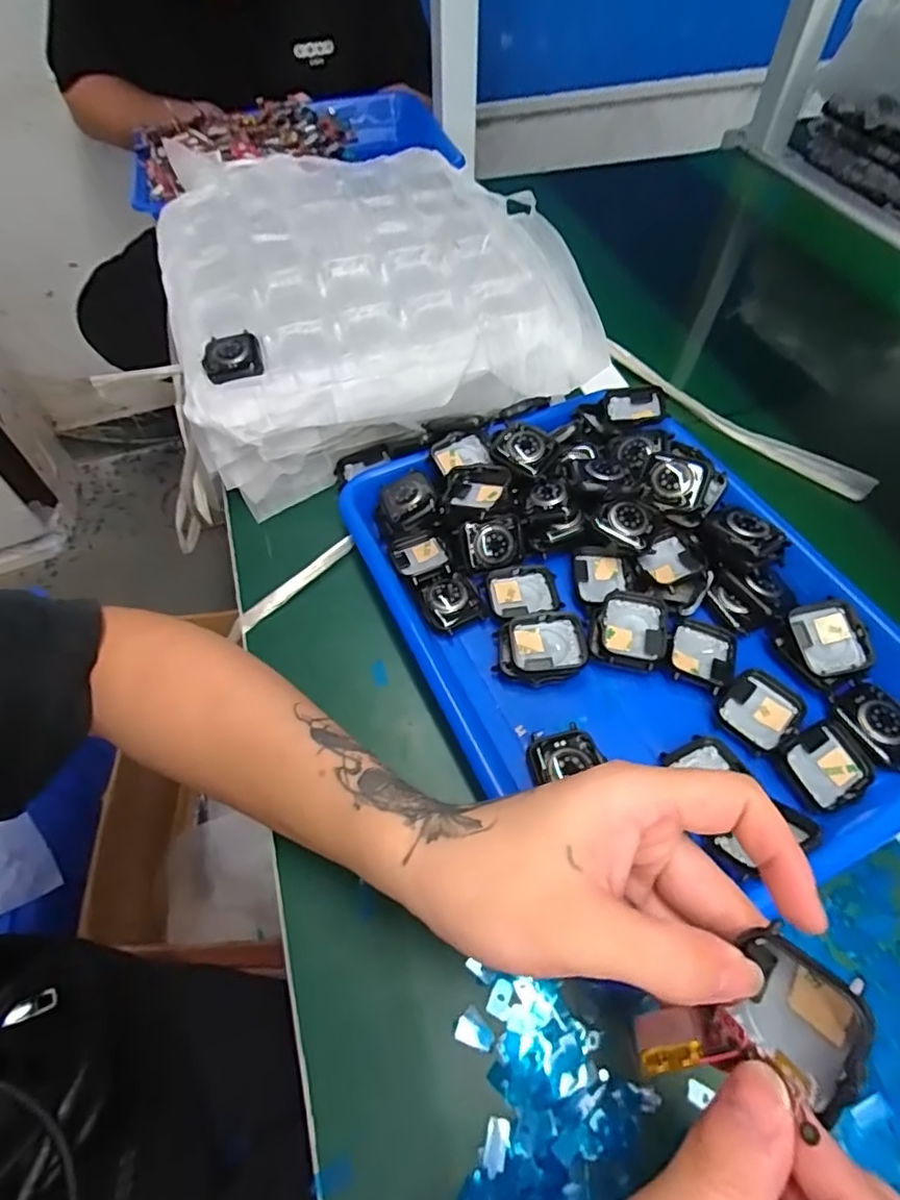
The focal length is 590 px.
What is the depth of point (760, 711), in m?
0.32
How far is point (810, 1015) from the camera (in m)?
0.17
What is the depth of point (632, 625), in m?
0.34
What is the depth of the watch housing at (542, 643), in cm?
34.4
